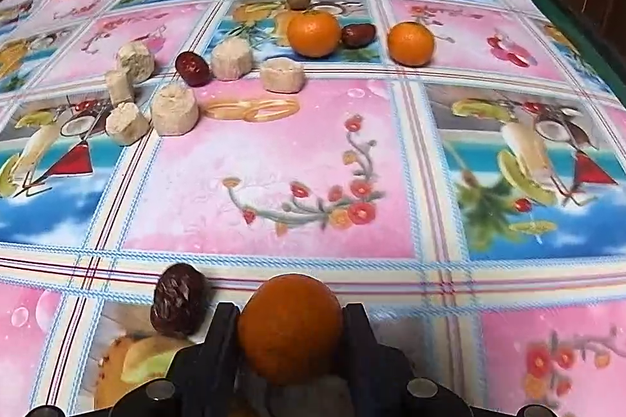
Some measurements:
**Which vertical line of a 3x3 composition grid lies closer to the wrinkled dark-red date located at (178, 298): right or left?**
left

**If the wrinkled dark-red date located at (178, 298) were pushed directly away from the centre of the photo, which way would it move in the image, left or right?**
left

